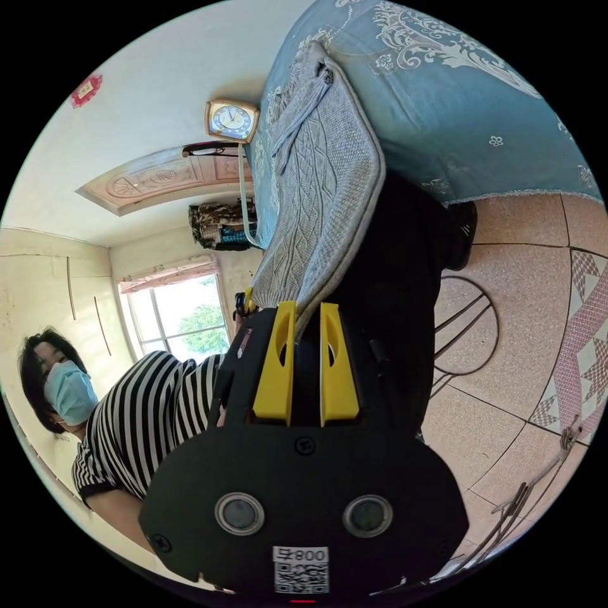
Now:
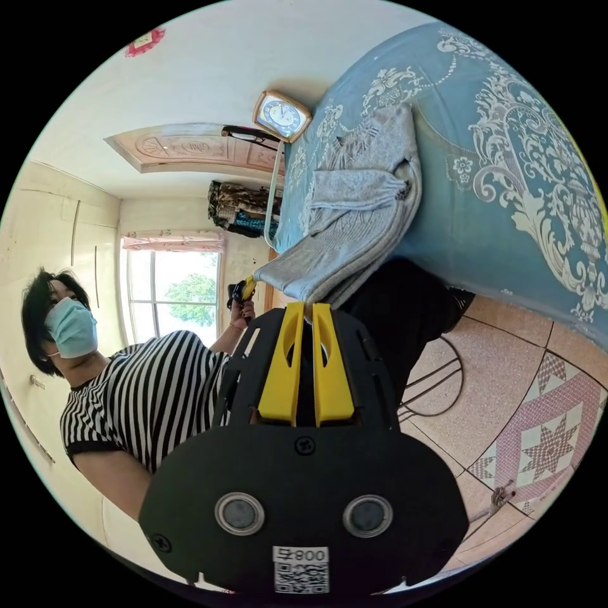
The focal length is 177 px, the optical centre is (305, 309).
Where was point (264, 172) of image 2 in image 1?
[236, 183]
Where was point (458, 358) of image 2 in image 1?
[483, 294]
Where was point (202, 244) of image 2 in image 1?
[197, 270]
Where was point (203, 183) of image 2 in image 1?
[182, 211]
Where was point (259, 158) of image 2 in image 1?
[226, 170]
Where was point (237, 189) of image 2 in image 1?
[215, 207]
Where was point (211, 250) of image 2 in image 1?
[206, 273]
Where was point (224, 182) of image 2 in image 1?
[201, 204]
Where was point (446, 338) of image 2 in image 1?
[463, 276]
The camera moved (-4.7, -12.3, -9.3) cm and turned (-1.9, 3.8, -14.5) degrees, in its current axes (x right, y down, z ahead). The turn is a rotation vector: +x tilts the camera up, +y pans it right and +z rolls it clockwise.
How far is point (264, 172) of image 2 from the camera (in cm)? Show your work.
Match in image 1: (236, 183)
Lens distortion: too large to triangulate
Depth: about 187.1 cm
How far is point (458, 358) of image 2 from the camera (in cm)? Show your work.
Match in image 1: (483, 294)
Lens distortion: too large to triangulate
Depth: about 58.0 cm
